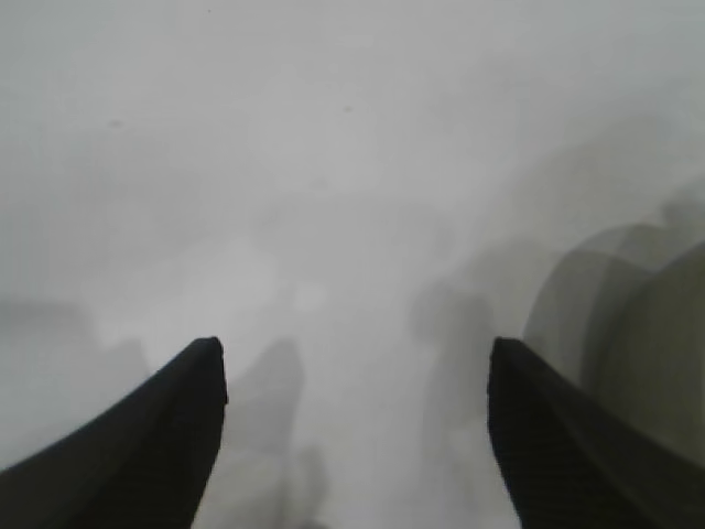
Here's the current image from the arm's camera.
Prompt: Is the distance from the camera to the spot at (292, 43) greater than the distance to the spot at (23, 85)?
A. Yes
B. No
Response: A

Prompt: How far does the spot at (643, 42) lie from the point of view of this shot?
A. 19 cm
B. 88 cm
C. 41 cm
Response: C

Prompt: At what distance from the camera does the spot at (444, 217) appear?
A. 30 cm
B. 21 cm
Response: A

